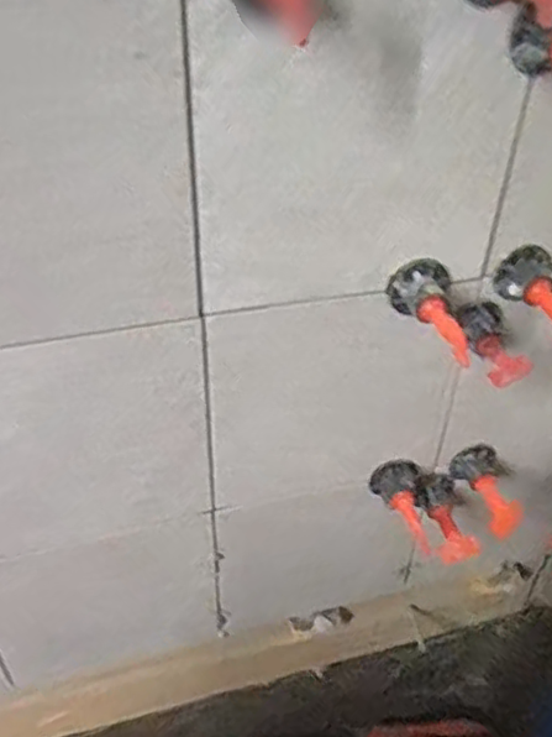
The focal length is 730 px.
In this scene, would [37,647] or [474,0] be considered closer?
[474,0]

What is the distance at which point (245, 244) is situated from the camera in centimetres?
33.9

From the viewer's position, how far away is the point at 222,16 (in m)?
0.274

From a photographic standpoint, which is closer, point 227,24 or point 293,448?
point 227,24

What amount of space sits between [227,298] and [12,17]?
14.6 cm

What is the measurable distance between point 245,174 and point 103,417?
148mm

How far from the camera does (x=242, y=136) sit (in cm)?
30.6

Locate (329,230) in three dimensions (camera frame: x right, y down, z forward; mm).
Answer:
(25, -64, 344)

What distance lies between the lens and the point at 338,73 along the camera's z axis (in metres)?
0.298

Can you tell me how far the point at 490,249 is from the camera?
37.8 cm

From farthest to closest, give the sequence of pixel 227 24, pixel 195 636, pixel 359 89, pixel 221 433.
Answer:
pixel 195 636 > pixel 221 433 > pixel 359 89 > pixel 227 24

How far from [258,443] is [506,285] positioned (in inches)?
6.51

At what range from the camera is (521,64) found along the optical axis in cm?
31.7

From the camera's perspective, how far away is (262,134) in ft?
1.008

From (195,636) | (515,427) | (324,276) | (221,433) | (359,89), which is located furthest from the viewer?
(195,636)

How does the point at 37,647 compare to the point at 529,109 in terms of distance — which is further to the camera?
the point at 37,647

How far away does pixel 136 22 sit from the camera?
27.0 centimetres

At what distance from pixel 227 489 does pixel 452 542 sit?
0.496ft

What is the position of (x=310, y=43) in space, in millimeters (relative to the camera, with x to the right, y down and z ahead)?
(14, -126, 287)

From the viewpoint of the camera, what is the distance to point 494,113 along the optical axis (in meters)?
0.330

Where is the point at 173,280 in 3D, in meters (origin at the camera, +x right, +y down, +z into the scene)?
(-0.047, -0.041, 0.340)

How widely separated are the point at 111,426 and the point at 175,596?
0.558 ft

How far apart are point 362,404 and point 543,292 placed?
119mm
